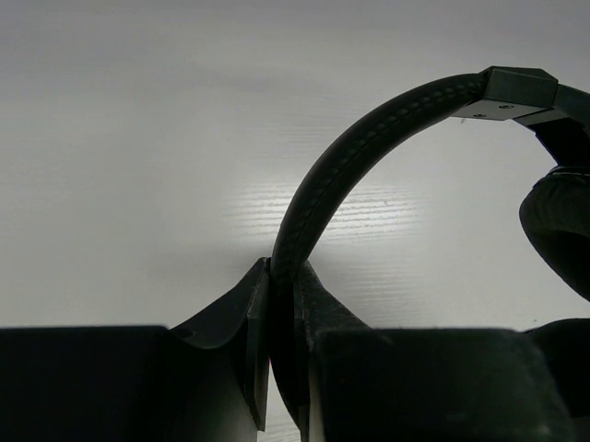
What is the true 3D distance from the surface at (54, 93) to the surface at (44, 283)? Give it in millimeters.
About 146 mm.
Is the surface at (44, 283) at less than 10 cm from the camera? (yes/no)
No.
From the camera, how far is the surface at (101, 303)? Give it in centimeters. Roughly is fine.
About 26 cm.
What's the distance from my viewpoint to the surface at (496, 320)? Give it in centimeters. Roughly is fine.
About 32 cm.
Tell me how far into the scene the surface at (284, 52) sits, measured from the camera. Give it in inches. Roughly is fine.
About 13 in.
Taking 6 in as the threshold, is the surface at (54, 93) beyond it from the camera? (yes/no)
Yes.
